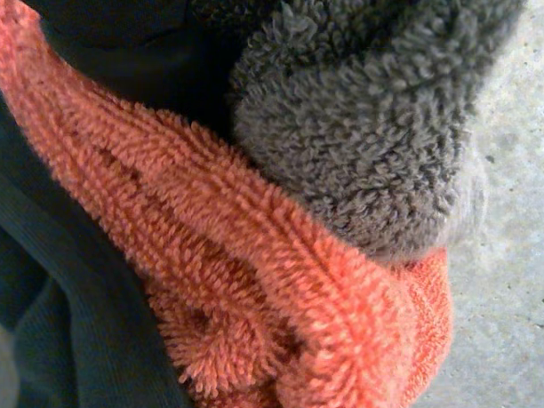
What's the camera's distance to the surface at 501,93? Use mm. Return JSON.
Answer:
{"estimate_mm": 487}
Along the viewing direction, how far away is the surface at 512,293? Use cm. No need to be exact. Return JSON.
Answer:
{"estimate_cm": 52}
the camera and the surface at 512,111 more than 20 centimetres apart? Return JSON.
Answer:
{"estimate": true}
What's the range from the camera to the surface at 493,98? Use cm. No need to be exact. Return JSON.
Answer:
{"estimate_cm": 49}
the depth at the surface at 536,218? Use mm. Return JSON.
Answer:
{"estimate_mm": 500}
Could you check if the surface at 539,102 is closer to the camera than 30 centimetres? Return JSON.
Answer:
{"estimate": false}
